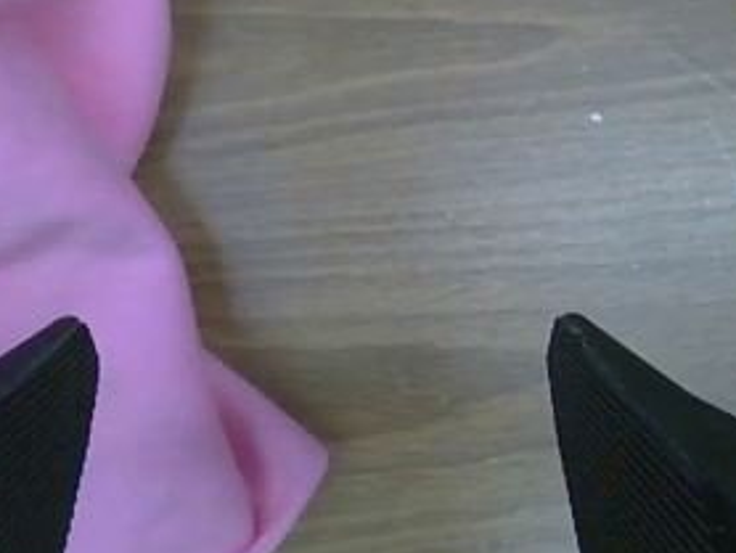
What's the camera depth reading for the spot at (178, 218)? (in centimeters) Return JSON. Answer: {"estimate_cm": 22.9}
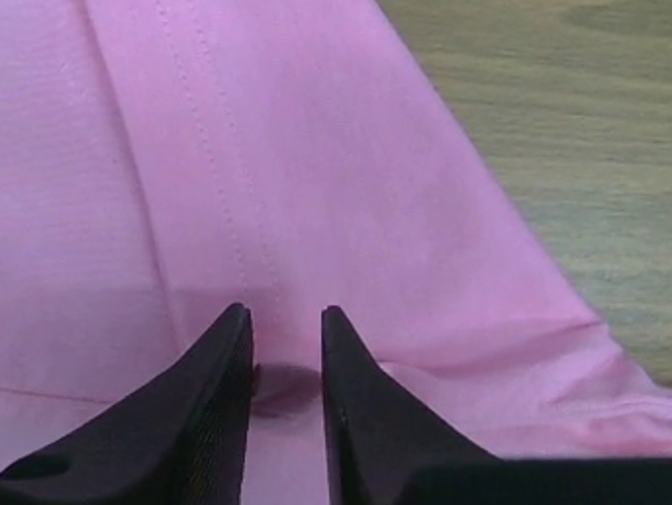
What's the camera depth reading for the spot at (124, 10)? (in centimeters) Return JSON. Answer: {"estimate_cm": 15.9}
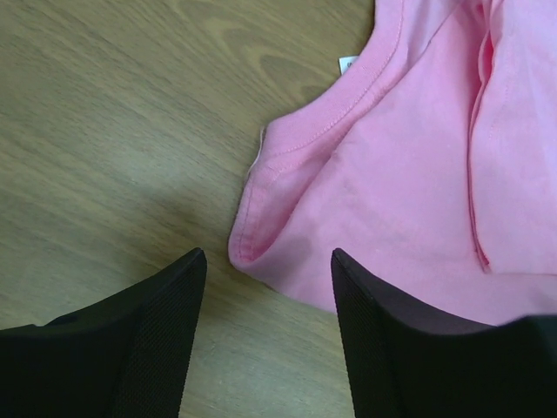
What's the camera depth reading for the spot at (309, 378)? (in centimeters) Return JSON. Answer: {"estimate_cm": 18.1}
